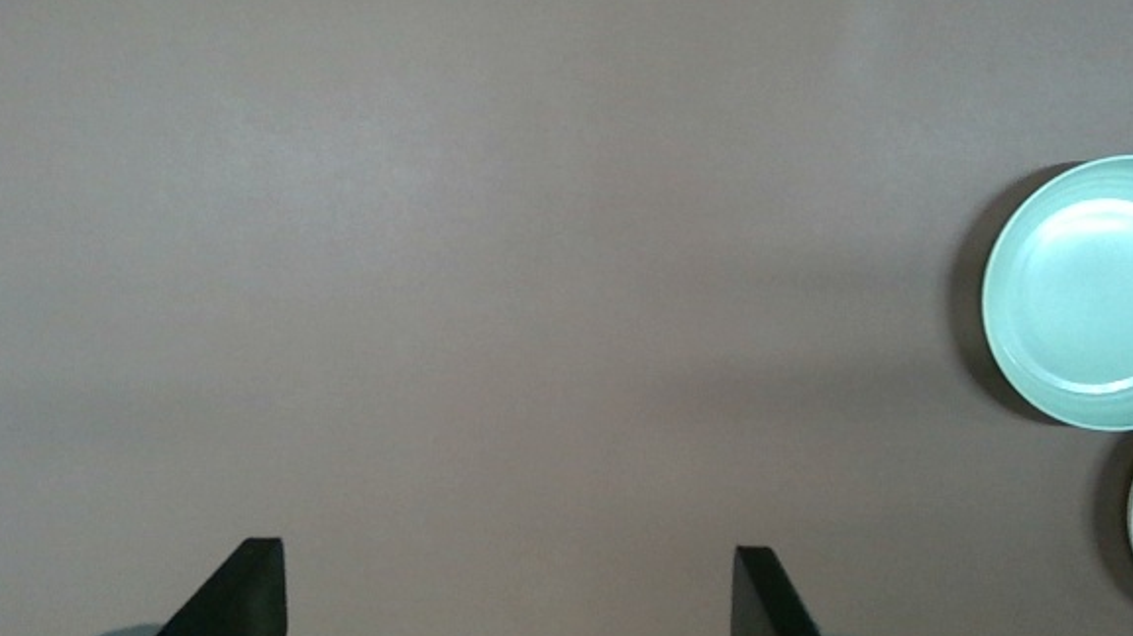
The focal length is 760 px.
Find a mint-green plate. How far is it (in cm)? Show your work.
Pixel: (1082, 277)
Edge pixels: (1080, 165), (1080, 424)
Size in pixels = 424 - 165 = 259 px
True size ≈ 18.9 cm
Distance = focal length · true size / size in pixels = 760 · 18.9 / 259 = 55.5 cm
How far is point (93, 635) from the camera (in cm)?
61.2
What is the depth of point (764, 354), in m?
0.575
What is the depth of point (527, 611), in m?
0.600
